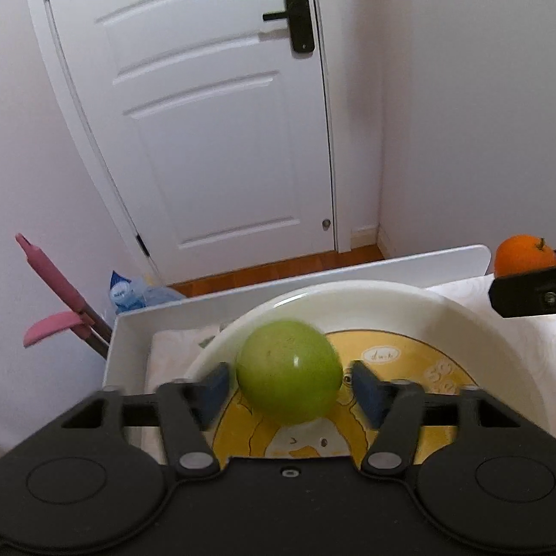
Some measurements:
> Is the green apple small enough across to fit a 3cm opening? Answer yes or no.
No.
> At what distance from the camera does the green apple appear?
13cm.
